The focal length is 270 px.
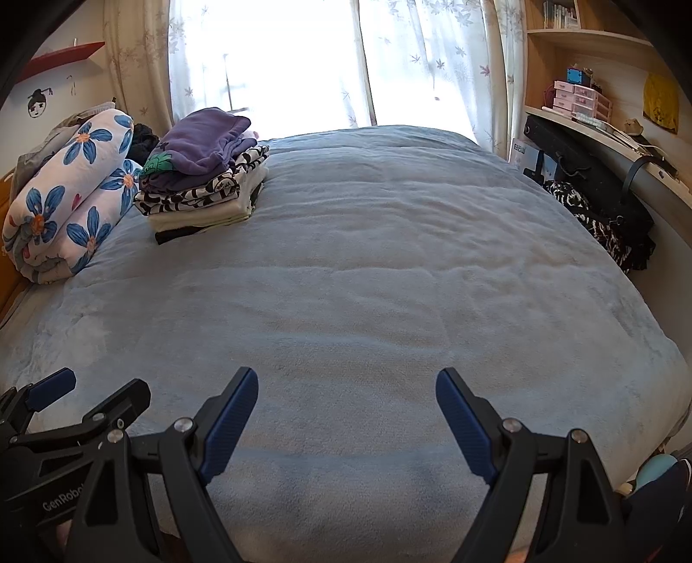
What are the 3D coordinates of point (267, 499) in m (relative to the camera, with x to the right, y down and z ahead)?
(-0.067, 0.167, 0.168)

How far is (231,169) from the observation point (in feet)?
1.601

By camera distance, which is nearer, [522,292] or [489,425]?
[489,425]

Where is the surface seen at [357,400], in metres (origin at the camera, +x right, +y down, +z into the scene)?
(0.011, 0.100, 0.248)

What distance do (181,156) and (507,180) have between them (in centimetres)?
87.9

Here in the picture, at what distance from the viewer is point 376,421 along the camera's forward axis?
0.230m

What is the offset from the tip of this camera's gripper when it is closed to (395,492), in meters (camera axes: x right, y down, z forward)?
(0.039, 0.124, 0.046)

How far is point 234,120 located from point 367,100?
0.831m

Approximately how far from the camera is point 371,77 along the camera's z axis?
37.54 inches

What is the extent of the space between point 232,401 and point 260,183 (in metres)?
0.708

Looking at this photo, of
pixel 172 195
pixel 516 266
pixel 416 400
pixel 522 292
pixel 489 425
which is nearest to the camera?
pixel 489 425

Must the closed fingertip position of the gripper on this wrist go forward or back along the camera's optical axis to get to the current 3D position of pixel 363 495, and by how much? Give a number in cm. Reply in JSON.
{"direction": "forward", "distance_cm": 4.6}

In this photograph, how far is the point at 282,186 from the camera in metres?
0.656

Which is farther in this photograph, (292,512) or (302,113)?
(302,113)

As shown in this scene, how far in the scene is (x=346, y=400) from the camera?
0.249 m

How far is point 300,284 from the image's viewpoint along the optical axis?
0.383m

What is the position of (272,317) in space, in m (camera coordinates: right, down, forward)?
(-0.097, 0.024, 0.336)

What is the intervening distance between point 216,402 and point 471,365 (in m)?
0.264

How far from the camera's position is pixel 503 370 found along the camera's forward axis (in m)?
0.257

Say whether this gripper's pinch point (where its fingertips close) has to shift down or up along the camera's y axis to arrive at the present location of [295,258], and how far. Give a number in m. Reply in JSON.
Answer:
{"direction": "up", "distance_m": 0.104}

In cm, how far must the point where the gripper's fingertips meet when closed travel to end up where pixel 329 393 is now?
14.0

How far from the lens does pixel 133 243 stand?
0.550 metres

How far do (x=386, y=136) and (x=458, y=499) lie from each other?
1.174 m

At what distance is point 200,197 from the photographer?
492mm

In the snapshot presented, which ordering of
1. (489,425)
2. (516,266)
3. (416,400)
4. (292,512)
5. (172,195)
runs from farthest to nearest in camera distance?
(172,195) → (516,266) → (416,400) → (292,512) → (489,425)

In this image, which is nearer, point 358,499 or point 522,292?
point 358,499

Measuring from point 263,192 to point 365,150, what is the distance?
42.3 cm
